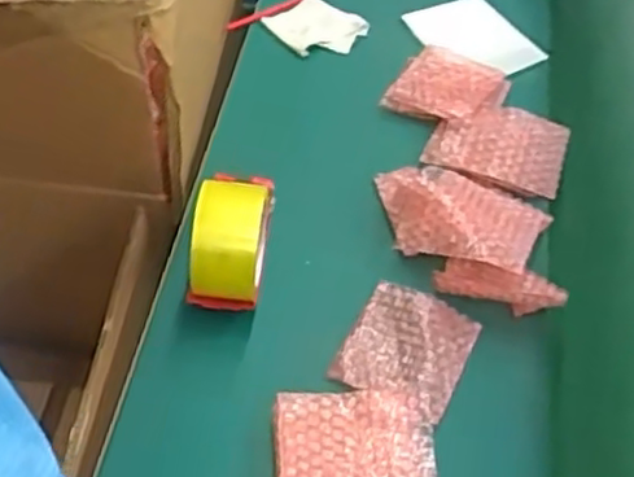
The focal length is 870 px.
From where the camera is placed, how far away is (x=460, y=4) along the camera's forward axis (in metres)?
1.087

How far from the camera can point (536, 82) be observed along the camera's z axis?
100.1cm

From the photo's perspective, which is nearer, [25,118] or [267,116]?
[25,118]

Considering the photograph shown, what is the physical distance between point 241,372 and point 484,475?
0.735ft

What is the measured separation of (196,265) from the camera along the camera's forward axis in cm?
73.9

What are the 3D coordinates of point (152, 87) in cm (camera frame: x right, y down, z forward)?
(-14.7, -13.4, 77.6)

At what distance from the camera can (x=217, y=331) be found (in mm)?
775

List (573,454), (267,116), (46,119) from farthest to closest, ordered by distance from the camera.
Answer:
1. (267,116)
2. (46,119)
3. (573,454)

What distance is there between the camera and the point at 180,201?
34.61 inches

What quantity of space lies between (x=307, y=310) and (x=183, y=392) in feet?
0.442

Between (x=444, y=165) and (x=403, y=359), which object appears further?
(x=444, y=165)

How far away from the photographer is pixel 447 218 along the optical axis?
804 mm

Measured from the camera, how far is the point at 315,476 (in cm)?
65.2

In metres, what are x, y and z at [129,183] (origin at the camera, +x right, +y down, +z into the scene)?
(-0.191, -0.056, 0.879)

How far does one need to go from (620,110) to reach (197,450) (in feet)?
1.979

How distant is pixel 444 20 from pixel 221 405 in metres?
0.578

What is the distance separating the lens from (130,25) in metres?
0.738

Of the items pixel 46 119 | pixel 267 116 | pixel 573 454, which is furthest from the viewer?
pixel 267 116

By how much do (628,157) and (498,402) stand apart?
36.5 centimetres

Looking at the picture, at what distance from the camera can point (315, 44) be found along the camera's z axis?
103.8 cm

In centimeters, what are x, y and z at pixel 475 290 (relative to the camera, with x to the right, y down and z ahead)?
(13.9, 4.6, 76.6)

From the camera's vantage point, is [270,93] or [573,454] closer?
[573,454]

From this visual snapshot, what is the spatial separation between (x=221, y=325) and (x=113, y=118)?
0.220m
